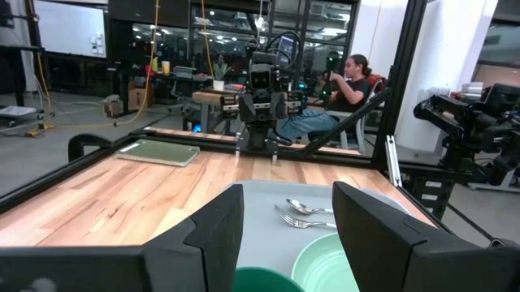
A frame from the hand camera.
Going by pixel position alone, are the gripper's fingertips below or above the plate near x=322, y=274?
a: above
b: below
a
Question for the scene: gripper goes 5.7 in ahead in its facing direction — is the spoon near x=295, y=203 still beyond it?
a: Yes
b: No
a
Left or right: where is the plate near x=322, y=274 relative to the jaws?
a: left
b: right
b
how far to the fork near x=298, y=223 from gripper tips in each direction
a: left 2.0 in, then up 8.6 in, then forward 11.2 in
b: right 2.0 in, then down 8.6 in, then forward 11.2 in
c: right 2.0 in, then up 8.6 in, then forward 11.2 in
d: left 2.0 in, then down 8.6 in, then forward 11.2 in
b
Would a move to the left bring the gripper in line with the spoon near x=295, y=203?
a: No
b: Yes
a
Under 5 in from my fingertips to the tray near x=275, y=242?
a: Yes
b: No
b
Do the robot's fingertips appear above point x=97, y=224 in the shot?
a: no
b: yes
b
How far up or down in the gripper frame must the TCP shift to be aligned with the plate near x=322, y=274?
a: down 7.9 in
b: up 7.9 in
a
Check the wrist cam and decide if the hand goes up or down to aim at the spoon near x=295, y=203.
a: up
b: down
b
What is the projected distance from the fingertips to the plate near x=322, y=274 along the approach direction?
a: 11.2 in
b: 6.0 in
b
